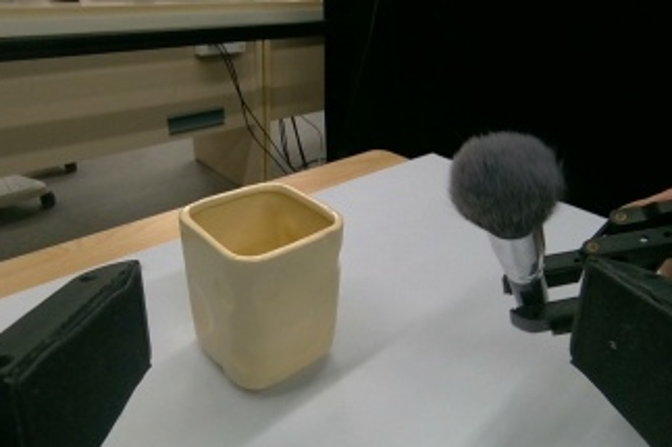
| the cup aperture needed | 9.6 cm |
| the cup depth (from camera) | 33.0 cm |
